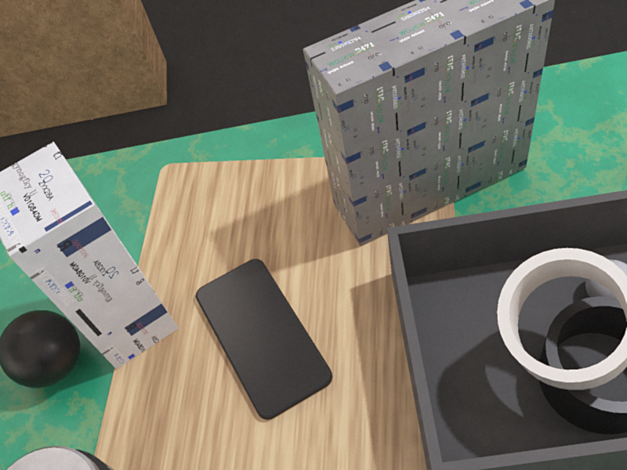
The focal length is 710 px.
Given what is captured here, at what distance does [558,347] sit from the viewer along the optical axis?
0.58 m

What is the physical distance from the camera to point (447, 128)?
0.58 meters

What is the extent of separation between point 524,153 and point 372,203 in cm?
16.1

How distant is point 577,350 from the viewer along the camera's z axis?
573 millimetres

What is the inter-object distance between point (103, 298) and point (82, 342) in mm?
118

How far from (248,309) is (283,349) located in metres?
0.05

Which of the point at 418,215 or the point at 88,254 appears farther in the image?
the point at 418,215

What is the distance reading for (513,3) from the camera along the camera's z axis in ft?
1.70

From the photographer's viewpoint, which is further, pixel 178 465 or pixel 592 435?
pixel 178 465

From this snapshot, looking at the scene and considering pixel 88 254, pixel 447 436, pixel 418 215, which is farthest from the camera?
pixel 418 215

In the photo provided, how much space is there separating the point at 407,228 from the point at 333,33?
4.181 feet

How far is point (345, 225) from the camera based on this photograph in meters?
0.68

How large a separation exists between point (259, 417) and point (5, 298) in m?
0.29

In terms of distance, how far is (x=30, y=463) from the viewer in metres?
0.46

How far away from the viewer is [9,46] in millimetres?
1497

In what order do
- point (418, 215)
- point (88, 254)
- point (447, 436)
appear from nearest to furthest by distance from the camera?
point (88, 254), point (447, 436), point (418, 215)

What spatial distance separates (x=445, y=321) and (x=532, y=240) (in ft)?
0.33

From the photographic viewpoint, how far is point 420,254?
0.60 meters

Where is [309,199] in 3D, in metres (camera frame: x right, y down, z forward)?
(-0.003, -0.035, 0.699)

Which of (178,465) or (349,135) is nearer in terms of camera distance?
(349,135)

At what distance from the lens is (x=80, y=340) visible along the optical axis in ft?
2.13

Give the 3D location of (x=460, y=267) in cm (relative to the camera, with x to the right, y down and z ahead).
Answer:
(13.0, 2.9, 62.6)

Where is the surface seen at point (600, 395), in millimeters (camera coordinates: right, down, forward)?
(223, 125, 550)
